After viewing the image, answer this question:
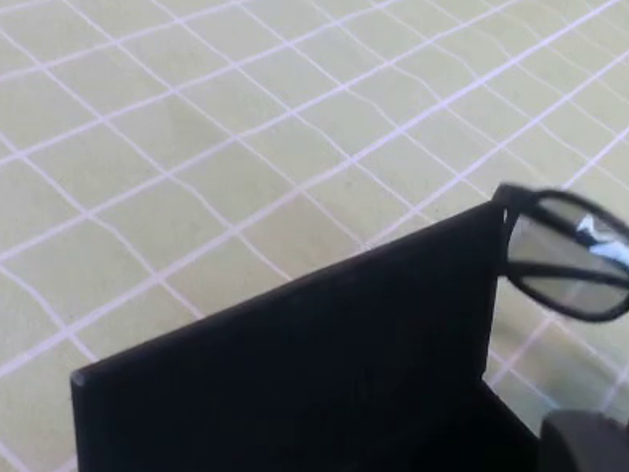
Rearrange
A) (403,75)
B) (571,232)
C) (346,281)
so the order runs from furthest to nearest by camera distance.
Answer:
(403,75) → (571,232) → (346,281)

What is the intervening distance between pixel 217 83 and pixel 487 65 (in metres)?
0.218

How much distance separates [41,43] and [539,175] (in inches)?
11.51

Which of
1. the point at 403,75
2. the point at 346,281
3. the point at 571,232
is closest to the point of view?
the point at 346,281

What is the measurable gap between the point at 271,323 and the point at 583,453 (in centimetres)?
16.4

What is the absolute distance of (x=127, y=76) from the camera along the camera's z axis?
1.624 ft

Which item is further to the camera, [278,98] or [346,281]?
[278,98]

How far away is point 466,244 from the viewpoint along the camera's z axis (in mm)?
317

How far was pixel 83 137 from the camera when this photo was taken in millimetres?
444

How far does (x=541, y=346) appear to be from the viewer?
455 millimetres

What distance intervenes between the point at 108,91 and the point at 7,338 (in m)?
0.176

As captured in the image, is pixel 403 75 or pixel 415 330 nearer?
pixel 415 330

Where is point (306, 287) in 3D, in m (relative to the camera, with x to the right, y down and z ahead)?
(-0.002, 0.014, 0.266)

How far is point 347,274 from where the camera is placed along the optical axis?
0.278 m

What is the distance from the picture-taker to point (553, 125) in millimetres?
630

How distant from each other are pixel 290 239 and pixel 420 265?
14.8cm

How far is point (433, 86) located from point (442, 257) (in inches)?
12.59

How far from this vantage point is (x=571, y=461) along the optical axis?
100 mm

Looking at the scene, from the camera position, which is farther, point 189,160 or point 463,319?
point 189,160

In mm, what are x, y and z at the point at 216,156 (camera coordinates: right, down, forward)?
(-49, -40, 473)

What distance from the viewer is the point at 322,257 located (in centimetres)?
44.4

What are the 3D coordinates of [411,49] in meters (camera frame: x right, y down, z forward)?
(0.062, -0.121, 0.637)

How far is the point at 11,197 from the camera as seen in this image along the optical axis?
0.395m
